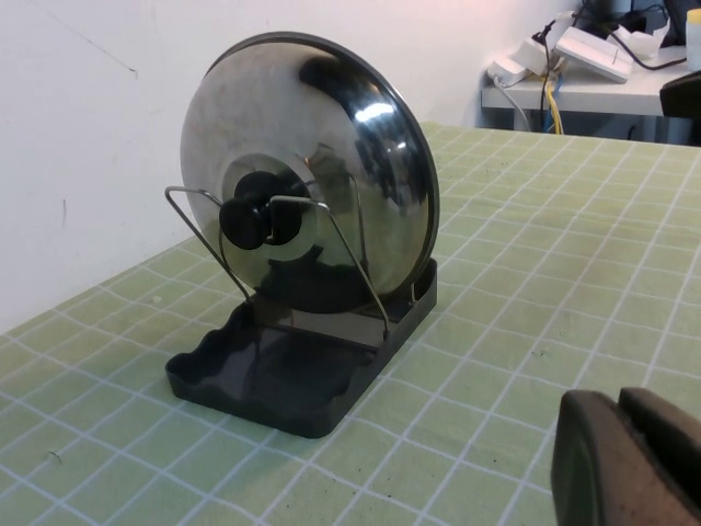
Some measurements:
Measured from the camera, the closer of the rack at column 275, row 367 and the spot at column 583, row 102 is the rack at column 275, row 367.
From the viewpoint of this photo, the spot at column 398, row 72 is 105 cm away.
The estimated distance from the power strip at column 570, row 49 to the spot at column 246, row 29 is 71 cm.
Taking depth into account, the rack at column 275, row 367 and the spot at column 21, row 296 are 28 cm apart.
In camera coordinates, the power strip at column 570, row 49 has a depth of 123 cm.
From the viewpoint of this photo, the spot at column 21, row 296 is 63 cm away.
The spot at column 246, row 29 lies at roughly 77 cm from the camera.
